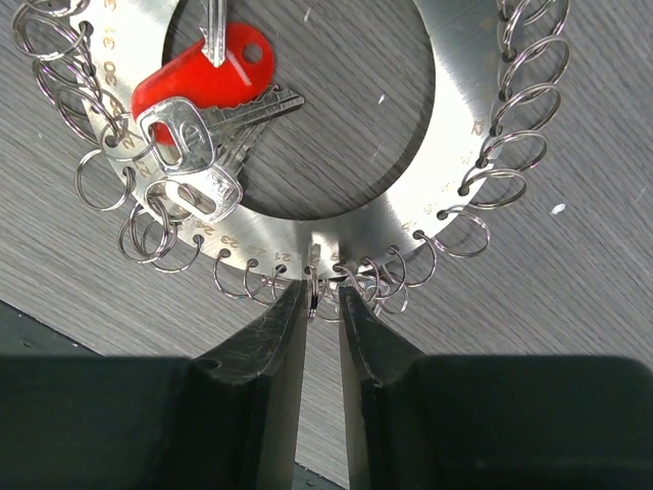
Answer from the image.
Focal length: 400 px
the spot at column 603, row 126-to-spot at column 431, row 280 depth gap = 3.2 cm
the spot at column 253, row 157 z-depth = 14.3 cm
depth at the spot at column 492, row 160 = 14.2 cm
